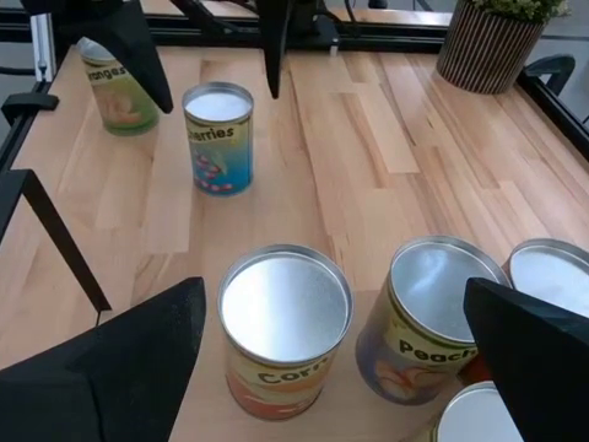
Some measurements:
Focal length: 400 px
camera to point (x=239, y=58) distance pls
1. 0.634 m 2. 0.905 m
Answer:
1. 0.634 m
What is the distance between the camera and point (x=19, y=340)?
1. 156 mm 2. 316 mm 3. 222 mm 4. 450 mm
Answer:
2. 316 mm
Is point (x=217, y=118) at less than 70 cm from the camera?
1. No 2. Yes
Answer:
2. Yes
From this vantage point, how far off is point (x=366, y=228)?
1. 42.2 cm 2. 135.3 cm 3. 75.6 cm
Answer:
1. 42.2 cm
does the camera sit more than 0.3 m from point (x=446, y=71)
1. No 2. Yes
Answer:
2. Yes
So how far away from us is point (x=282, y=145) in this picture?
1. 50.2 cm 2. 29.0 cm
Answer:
1. 50.2 cm
